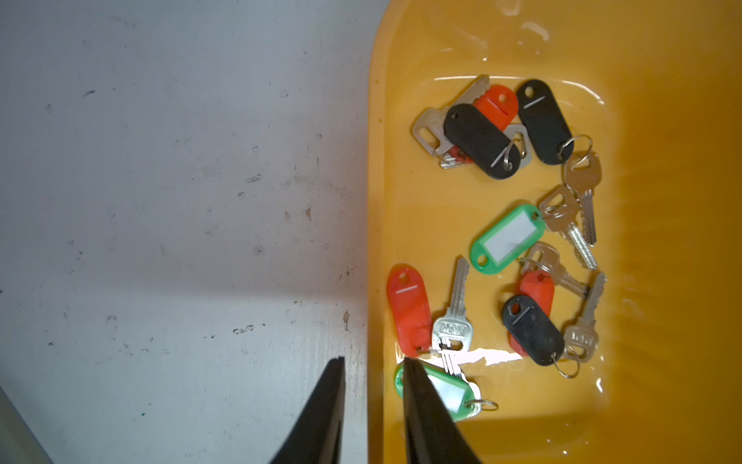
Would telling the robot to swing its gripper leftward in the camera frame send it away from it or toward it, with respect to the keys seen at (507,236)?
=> away from it
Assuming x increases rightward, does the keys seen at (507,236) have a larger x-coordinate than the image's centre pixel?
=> yes
